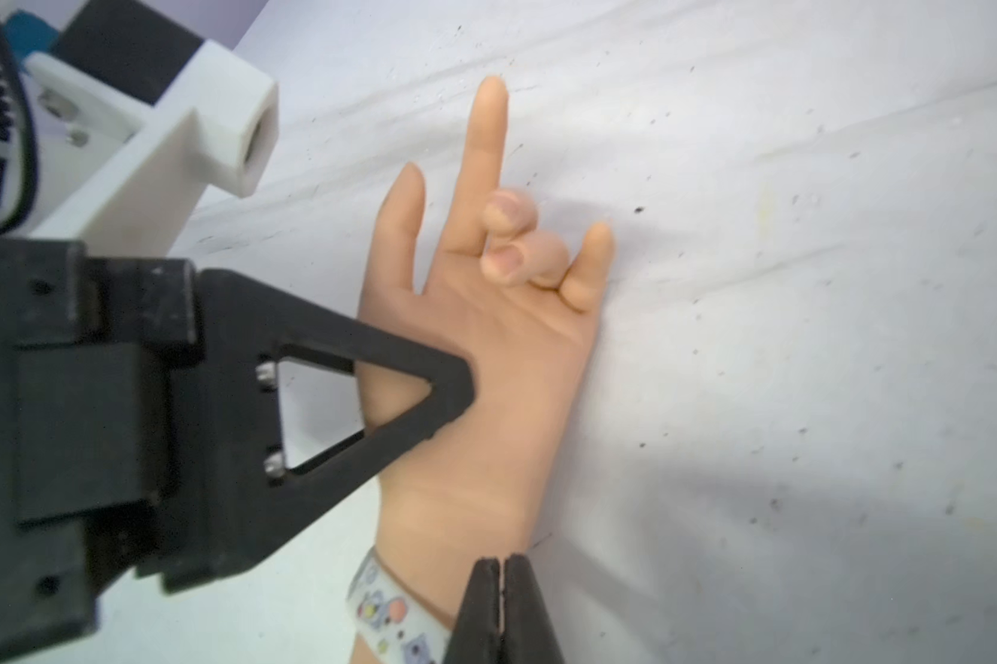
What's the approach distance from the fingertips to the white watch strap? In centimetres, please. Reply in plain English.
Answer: Still 0.5 cm.
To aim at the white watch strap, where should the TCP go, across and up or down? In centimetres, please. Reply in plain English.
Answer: Roughly 2.7 cm to the left and 2.9 cm down.
